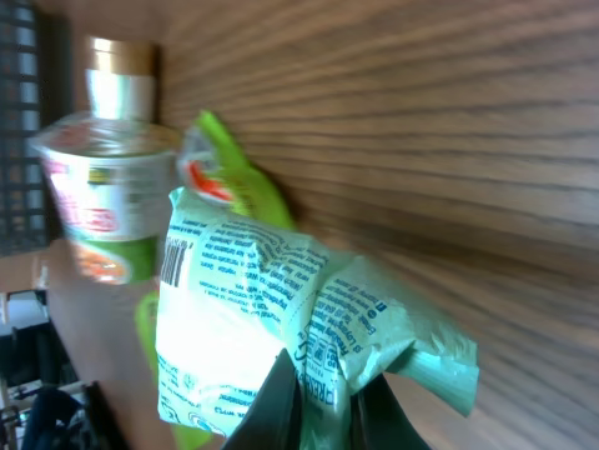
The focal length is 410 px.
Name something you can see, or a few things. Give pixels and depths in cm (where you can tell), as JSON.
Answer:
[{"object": "crinkled wrapper", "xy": [261, 314], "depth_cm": 9.5}, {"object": "barcode", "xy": [170, 264]}]

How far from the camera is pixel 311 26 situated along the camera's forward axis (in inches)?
8.03

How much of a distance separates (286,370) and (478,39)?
128 millimetres

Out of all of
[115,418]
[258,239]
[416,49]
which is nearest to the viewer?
[258,239]

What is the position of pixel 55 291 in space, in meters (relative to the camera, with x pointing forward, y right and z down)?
(0.833, -0.483, 0.133)

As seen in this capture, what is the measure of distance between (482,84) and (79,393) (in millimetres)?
681

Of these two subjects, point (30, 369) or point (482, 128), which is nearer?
point (482, 128)

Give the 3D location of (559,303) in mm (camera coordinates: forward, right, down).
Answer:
(124, 84, 25)

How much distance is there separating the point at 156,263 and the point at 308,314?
10.52 inches

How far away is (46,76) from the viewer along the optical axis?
1.861 ft

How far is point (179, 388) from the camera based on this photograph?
11.5 cm

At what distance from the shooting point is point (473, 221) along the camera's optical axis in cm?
14.5

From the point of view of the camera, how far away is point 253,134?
0.820 feet

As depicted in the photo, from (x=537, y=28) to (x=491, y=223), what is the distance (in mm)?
65

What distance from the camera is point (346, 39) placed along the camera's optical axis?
0.19 m

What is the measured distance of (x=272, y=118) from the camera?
234 mm

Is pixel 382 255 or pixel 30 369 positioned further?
pixel 30 369

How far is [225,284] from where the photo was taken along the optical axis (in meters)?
0.10
